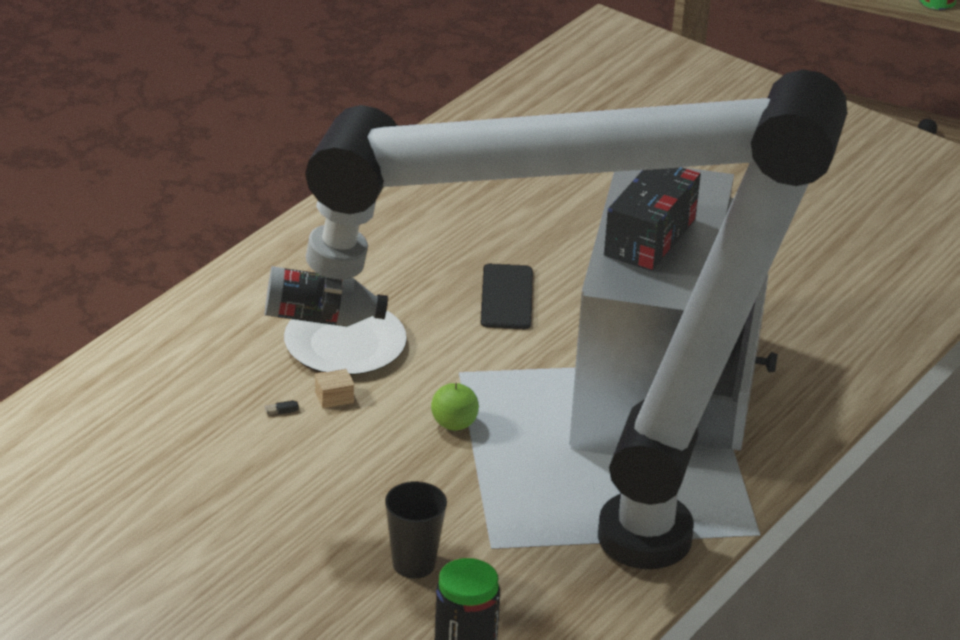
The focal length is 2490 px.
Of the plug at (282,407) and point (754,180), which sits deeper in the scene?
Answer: The plug at (282,407).
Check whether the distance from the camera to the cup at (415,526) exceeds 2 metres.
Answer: Yes.
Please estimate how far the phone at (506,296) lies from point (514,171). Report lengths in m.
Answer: 0.69 metres.
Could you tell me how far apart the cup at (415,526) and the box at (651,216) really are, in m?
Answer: 0.49 metres.
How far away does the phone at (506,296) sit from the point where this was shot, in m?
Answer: 3.44 metres.
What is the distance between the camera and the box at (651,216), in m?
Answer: 3.06 metres.
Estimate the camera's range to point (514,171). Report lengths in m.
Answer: 2.76 metres.
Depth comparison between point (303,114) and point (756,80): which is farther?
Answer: Point (303,114).
